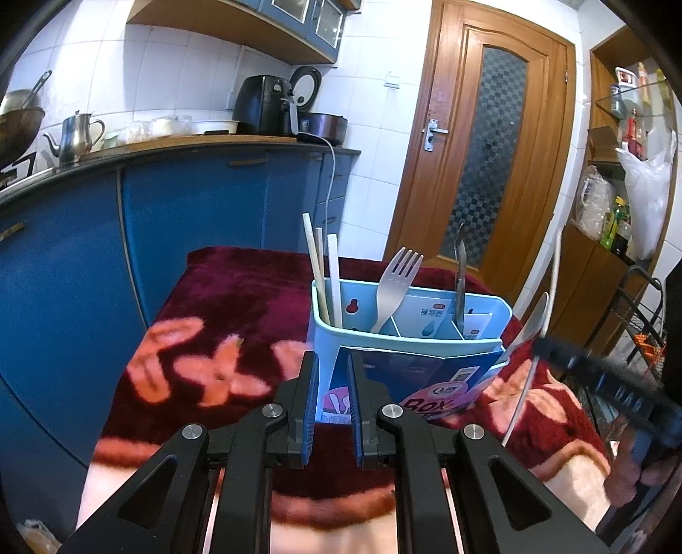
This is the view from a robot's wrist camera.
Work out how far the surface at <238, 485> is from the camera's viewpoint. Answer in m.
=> 0.047
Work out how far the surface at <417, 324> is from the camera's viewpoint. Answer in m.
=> 0.233
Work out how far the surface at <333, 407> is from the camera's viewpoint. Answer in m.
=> 0.193
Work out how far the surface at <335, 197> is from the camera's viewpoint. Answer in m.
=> 1.309
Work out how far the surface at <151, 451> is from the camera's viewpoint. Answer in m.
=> 0.146
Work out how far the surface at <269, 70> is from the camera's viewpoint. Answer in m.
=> 1.031
